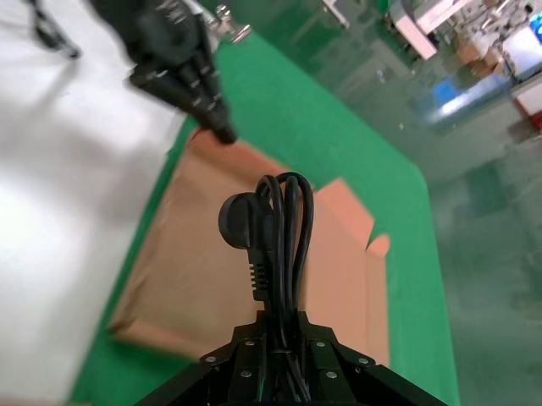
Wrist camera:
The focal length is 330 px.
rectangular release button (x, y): Not found
